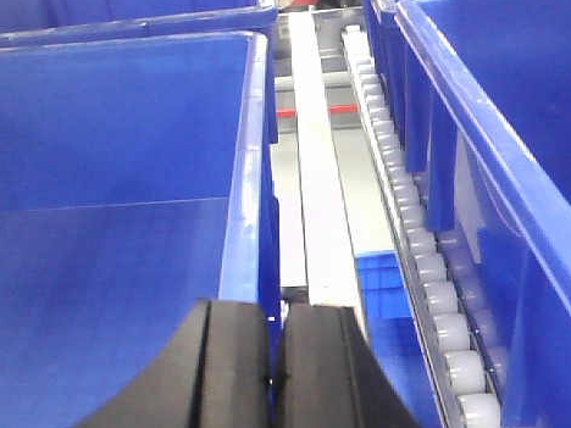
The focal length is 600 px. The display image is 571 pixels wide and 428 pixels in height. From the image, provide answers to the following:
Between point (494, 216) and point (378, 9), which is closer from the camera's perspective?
point (494, 216)

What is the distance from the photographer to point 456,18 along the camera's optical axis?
53.7 cm

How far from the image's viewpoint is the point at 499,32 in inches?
21.45

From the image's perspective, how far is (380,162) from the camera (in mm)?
656

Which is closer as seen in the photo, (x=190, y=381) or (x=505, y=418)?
(x=190, y=381)

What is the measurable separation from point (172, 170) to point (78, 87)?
109 millimetres

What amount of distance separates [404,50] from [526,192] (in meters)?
0.275

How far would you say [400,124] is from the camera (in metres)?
0.640

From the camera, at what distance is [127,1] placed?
3.193 feet

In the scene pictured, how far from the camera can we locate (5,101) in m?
0.514

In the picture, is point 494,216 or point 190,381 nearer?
point 190,381

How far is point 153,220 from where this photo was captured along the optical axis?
0.552 m

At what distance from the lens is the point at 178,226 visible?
21.29 inches

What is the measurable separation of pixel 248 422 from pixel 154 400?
0.014 m

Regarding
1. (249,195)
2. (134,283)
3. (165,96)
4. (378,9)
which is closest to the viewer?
(249,195)

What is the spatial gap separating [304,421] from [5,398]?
0.372 meters

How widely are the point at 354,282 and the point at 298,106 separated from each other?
0.299 m

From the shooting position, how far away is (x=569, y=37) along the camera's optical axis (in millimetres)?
548

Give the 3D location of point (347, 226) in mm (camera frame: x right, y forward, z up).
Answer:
(50, 496, -10)

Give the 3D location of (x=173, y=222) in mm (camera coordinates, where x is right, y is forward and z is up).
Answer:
(-102, 546, -8)

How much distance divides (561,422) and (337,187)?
294 millimetres

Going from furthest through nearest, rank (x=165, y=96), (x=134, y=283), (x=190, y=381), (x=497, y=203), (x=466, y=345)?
(x=165, y=96)
(x=134, y=283)
(x=466, y=345)
(x=497, y=203)
(x=190, y=381)

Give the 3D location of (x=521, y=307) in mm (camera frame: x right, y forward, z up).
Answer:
(113, 296, -45)
